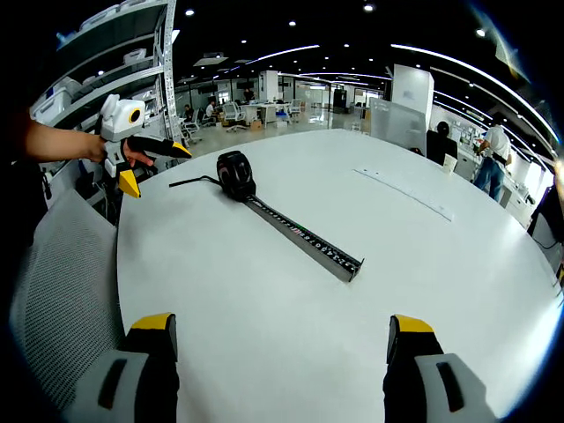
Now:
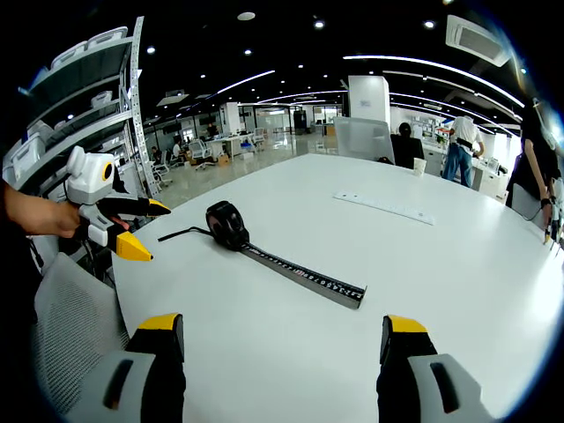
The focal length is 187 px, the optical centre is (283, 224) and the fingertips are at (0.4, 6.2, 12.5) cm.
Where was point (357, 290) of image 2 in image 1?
[352, 261]
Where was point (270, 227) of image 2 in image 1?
[283, 187]
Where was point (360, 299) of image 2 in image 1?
[354, 271]
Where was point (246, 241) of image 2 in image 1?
[251, 194]
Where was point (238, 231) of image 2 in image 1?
[245, 181]
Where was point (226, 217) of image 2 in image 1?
[234, 165]
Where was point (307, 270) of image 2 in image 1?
[305, 229]
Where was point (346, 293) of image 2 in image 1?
[340, 262]
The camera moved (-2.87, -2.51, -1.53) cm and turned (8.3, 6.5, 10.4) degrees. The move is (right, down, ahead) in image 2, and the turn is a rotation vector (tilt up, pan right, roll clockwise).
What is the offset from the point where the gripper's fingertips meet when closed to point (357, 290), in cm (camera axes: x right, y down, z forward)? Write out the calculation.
Same point in image 1: (352, 261)
Lens distortion: too large to triangulate
Depth ≈ 22.4 cm
Right of the camera ≈ 9.8 cm
Down from the camera ≈ 8.7 cm
Offset = (right, down, depth) - fingertips = (9.8, 8.7, 22.4) - (0.4, 6.2, 12.5) = (9.4, 2.5, 9.9) cm
Between the fingers? no
